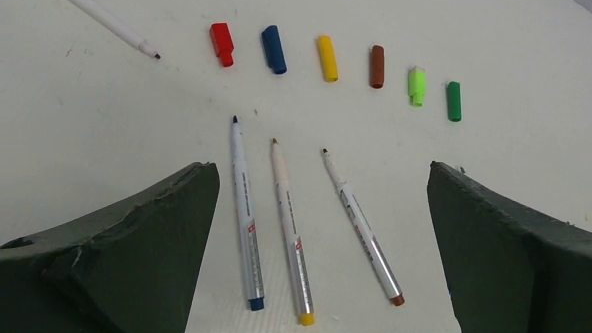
The side-to-side move that centers the gripper on the pen near (363, 230) is 3.2 centimeters to the right.
The depth of the pen near (363, 230) is 30.2 centimeters.
